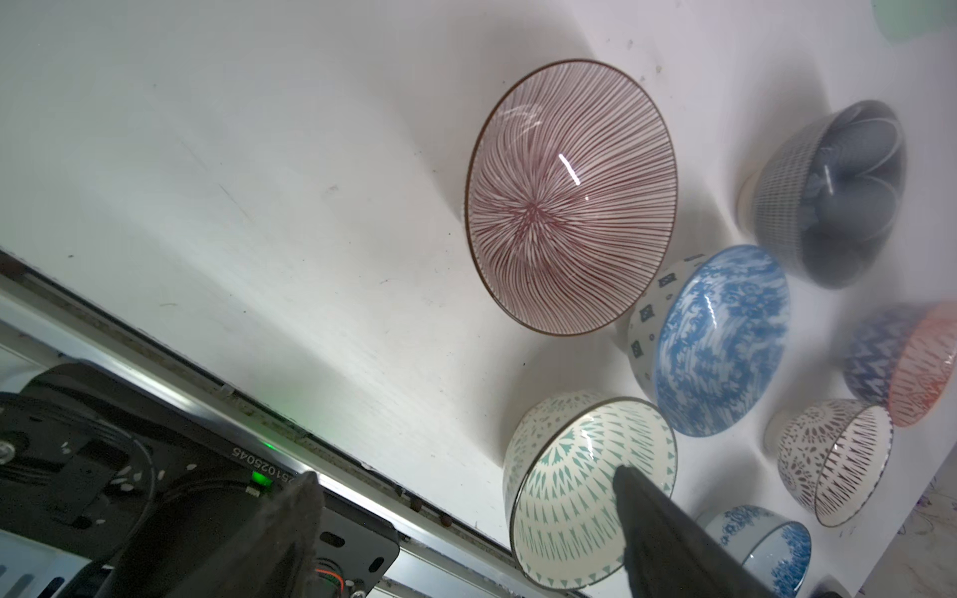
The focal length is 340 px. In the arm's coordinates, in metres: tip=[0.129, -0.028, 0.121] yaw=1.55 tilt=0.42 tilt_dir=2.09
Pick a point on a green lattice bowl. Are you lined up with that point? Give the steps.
Green lattice bowl: pixel (586, 432)
Spot straight below the gripper: (404, 338)
Gap right in the image ≈ 0.125 m
Gap up in the image ≈ -0.081 m
Image right, in the arm's axes = (cos(yaw), sin(yaw)) = (cos(1.55), sin(1.55)) = (0.021, 1.000)
Image up, in the arm's axes = (-sin(yaw), cos(yaw)) = (-1.000, 0.021)
Move = gap right * image right + gap up * image up = 0.125 * (0.021, 1.000) + (-0.081) * (-1.000, 0.021) = (0.084, 0.123) m
Goal = tip + move = (0.129, -0.028) + (0.084, 0.123) = (0.213, 0.095) m
Length of the move = sqrt(0.084^2 + 0.123^2) = 0.149 m
Lined up (within 0.02 m)? 0.149 >= 0.02, so no
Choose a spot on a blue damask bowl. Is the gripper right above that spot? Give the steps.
Blue damask bowl: pixel (729, 314)
Spot straight below the gripper: (404, 338)
Gap right in the image ≈ 0.234 m
Gap up in the image ≈ -0.005 m (measured parallel to the ground, though from here the point appears above the landing spot)
Image right, in the arm's axes = (cos(yaw), sin(yaw)) = (cos(1.55), sin(1.55)) = (0.021, 1.000)
Image up, in the arm's axes = (-sin(yaw), cos(yaw)) = (-1.000, 0.021)
Move = gap right * image right + gap up * image up = 0.234 * (0.021, 1.000) + (-0.005) * (-1.000, 0.021) = (0.010, 0.234) m
Goal = tip + move = (0.129, -0.028) + (0.010, 0.234) = (0.139, 0.206) m
Length of the move = sqrt(0.010^2 + 0.234^2) = 0.234 m
Lined up (within 0.02 m)? 0.234 >= 0.02, so no
